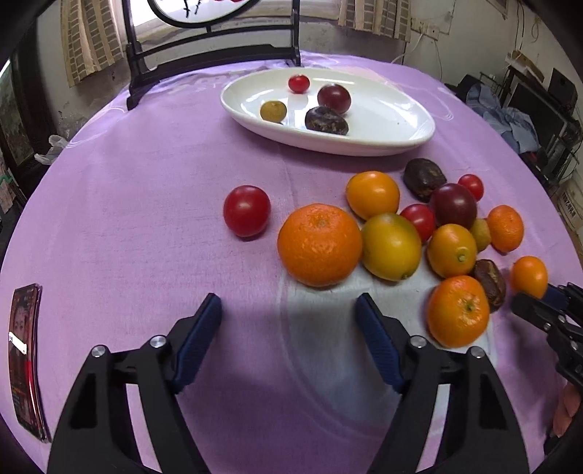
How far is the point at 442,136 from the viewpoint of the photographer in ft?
0.779

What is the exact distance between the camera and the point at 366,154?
167 millimetres

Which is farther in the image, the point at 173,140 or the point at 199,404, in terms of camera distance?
the point at 173,140

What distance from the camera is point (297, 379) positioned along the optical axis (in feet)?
0.324

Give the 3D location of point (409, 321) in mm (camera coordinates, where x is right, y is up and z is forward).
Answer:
(73, -49, 114)

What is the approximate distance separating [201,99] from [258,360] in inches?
13.39

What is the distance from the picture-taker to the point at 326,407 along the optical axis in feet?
0.293

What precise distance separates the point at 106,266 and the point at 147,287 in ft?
0.156

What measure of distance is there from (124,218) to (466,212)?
0.269m

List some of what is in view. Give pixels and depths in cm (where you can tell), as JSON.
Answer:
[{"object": "big orange", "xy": [320, 245], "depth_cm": 10.5}, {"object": "white oval dish", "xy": [383, 142], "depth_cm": 14.9}, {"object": "phone", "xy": [26, 357]}, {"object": "lone red tomato", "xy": [247, 210], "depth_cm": 12.9}]

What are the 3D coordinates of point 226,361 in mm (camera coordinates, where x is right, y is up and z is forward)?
(-33, -64, 103)

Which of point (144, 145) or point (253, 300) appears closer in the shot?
point (253, 300)

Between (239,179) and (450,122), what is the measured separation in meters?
0.360

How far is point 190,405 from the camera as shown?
0.285 ft

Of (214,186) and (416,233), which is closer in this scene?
(416,233)

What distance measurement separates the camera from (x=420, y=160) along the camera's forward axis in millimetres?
170

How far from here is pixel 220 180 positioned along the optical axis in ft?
0.571

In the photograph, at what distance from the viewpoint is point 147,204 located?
0.525 ft
